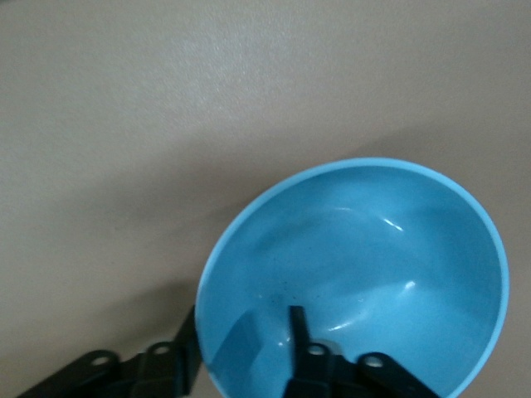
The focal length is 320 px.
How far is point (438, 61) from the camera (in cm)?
16.5
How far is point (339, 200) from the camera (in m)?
0.159
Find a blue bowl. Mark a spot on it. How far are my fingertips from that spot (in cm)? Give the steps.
Where the fingertips would meet: pixel (247, 324), depth ≈ 16.4 cm
Blue bowl: pixel (390, 254), depth ≈ 17.1 cm
Forward = object depth − fingertip depth = 17.1 − 16.4 = 0.7 cm
Right of the fingertips ≈ 7.6 cm
Down from the fingertips ≈ -3.4 cm
Total distance = √(forward² + right² + down²) = √(0.7² + 7.6² + (-3.4)²) = 8.4 cm
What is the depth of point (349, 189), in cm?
15.4
